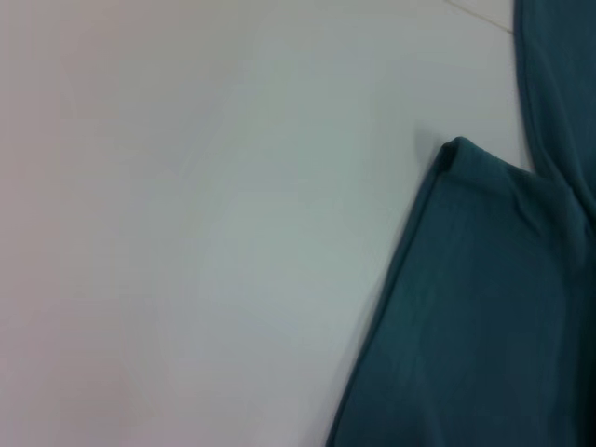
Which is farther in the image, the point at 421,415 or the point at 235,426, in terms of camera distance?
the point at 421,415

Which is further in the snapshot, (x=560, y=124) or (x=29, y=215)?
(x=560, y=124)

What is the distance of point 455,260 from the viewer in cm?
24.7

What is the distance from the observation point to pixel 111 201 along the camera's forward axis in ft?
0.66

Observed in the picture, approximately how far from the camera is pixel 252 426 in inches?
7.48

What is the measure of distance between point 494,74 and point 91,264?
0.765 feet

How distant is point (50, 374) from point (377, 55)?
0.20 metres

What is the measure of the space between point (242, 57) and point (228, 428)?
154 mm

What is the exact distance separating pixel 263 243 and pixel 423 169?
9.2cm

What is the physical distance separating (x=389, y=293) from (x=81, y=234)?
0.12m

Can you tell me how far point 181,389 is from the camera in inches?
7.33

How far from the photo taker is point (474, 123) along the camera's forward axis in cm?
28.9

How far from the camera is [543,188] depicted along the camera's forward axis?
0.887 feet

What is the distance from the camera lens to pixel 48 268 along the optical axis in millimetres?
185

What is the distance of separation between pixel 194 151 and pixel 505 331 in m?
0.15

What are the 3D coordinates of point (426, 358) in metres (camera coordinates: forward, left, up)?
(0.223, -0.053, -0.051)

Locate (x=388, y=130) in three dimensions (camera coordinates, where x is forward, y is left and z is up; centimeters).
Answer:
(26.5, -4.5, 4.5)

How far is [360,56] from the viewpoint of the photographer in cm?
27.8

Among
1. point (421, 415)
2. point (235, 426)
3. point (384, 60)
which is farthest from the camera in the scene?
point (384, 60)

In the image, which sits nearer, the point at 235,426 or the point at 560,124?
the point at 235,426

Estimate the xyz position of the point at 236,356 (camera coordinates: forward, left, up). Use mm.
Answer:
(197, 19, -45)

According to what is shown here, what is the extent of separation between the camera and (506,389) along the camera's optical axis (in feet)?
0.76

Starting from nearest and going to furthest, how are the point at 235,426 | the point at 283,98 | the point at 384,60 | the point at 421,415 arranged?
the point at 235,426
the point at 421,415
the point at 283,98
the point at 384,60
